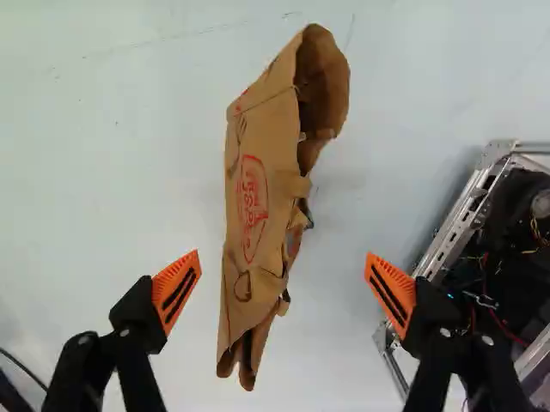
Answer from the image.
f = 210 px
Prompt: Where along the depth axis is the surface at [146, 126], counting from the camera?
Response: 18.3 inches.

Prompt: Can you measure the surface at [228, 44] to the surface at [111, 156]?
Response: 14.7 inches.

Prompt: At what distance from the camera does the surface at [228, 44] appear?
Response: 16.3 inches.

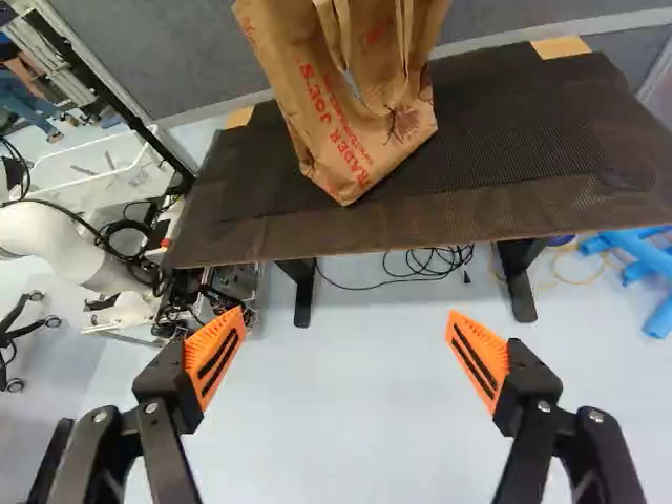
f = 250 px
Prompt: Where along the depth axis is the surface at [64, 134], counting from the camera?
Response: 117.1 inches.

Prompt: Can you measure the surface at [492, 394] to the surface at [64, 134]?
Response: 191.5 inches.

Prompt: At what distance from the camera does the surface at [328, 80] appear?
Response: 16.4 inches.

